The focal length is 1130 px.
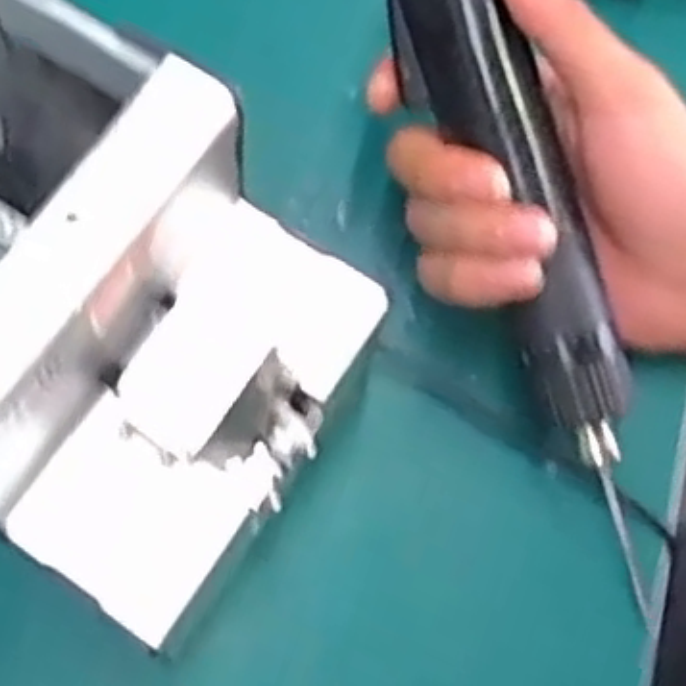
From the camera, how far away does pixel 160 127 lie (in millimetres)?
288

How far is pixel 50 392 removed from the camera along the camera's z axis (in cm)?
32.2

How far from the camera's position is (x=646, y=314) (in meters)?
0.405

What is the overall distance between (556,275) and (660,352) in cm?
6.1

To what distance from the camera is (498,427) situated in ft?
1.371

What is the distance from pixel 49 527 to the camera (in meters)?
0.316

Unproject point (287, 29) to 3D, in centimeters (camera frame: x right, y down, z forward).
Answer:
(-2.6, -14.9, 52.9)

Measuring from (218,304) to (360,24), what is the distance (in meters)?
0.247

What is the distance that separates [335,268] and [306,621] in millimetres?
167

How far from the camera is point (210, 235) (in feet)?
1.093

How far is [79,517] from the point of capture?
31.9 cm

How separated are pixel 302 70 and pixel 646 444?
9.33 inches

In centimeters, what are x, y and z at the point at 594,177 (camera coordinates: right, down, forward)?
(8.2, -5.5, 38.3)

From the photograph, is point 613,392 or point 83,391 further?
point 613,392

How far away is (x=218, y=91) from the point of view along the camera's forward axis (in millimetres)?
293

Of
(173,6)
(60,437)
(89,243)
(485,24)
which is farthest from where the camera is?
(173,6)

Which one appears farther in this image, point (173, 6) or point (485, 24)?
point (173, 6)

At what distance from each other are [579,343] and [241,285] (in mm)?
117

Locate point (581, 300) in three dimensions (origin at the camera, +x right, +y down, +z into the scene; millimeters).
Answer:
(76, -15, 383)

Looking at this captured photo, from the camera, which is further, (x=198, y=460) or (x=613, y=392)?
(x=613, y=392)

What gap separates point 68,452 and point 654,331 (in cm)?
20.7

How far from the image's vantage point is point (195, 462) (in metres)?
0.328

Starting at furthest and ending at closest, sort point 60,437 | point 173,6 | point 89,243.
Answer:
1. point 173,6
2. point 60,437
3. point 89,243
